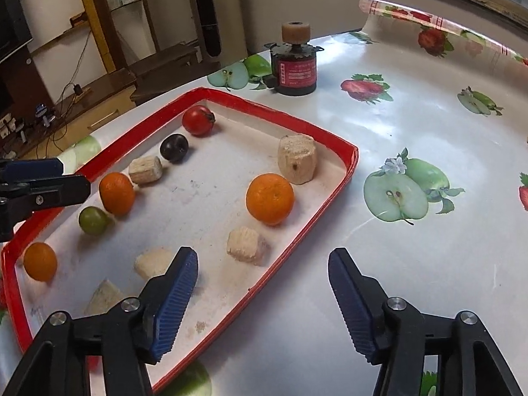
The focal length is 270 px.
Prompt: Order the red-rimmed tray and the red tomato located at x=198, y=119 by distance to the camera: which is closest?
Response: the red-rimmed tray

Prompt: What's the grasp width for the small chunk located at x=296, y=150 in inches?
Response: 1.2 inches

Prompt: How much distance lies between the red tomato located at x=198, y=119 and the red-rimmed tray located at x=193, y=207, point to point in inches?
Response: 3.7 inches

